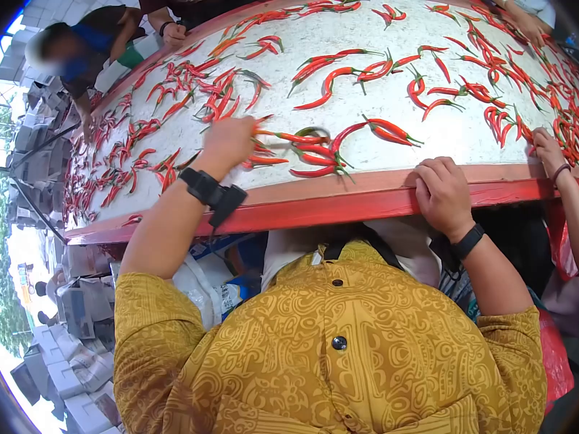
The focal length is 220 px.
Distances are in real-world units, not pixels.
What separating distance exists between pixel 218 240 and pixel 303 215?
434mm

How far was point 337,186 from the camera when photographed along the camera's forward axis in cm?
36.3

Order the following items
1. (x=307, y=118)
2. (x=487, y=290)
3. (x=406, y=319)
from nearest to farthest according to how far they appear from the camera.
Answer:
(x=406, y=319)
(x=487, y=290)
(x=307, y=118)

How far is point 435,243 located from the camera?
317 mm

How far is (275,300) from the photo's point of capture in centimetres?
21.6

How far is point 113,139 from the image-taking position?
1.928ft

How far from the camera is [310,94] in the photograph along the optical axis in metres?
0.39

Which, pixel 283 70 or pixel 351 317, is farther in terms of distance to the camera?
pixel 283 70

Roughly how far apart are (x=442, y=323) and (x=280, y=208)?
29.5 cm

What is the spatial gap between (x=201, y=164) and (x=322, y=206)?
0.20m

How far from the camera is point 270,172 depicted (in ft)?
1.30

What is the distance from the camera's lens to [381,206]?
327mm

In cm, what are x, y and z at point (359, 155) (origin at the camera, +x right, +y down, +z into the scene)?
(11.9, -10.5, 35.8)

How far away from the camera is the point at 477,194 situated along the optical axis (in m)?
0.28

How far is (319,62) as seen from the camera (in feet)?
1.24

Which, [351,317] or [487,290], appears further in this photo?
[487,290]

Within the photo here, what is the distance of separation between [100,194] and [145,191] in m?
0.32

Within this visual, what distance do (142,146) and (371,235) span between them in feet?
2.13

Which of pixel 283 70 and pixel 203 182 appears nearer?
pixel 203 182

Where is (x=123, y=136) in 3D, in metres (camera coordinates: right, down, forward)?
(-0.555, -0.271, 0.556)

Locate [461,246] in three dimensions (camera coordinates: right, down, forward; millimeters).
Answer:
(262, 44, 264)

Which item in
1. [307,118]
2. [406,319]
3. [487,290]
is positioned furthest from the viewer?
[307,118]

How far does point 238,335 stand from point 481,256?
1.088 ft
